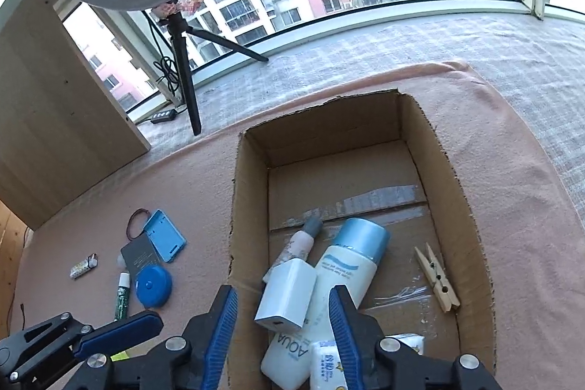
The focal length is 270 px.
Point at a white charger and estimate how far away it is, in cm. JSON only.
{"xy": [281, 311], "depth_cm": 18.0}
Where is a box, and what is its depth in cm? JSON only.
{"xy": [367, 155], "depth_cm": 26.3}
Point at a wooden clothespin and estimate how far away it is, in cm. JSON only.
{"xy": [433, 271], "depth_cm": 18.3}
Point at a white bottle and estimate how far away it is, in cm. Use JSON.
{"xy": [350, 261], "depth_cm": 19.3}
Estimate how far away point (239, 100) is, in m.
0.404
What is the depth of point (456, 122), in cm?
24.6
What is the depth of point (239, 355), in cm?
17.3
